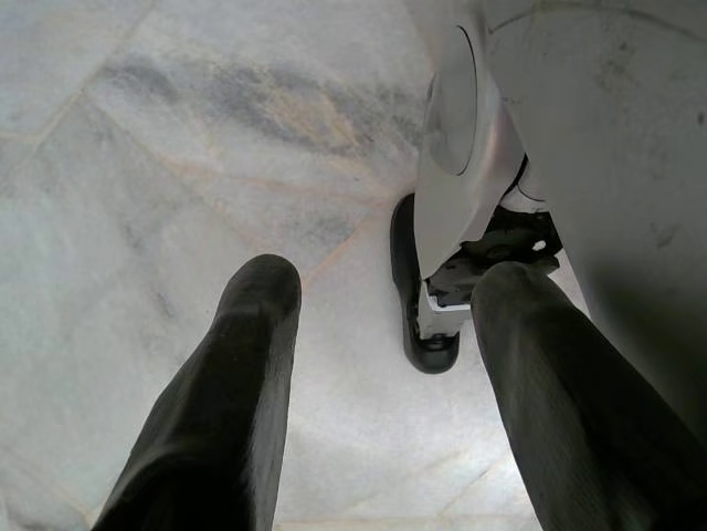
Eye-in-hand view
Which has the larger depth value, the spot at (429, 51) or the spot at (555, 319)?
A) the spot at (429, 51)
B) the spot at (555, 319)
Answer:
A) the spot at (429, 51)
Depth estimate for the spot at (211, 245), please.
A) 33 centimeters
B) 20 centimeters
C) 87 centimeters
D) 54 centimeters
Answer:
D) 54 centimeters
For this image, determine the depth of the spot at (507, 24).
A) 8 centimeters
B) 55 centimeters
C) 28 centimeters
D) 15 centimeters
Answer:
D) 15 centimeters
Camera distance of the spot at (168, 337)?
A) 88 centimeters
B) 22 centimeters
C) 35 centimeters
D) 55 centimeters
Answer:
D) 55 centimeters
Camera distance of the spot at (383, 387)?
A) 55 centimeters
B) 99 centimeters
Answer:
A) 55 centimeters
What depth does the camera see the spot at (162, 282) at?
A) 54 centimeters
B) 97 centimeters
Answer:
A) 54 centimeters
What is the direct line distance between the spot at (507, 24) and the spot at (162, 282)?
A) 16 centimeters
B) 28 centimeters
C) 50 centimeters
D) 9 centimeters
Answer:
C) 50 centimeters
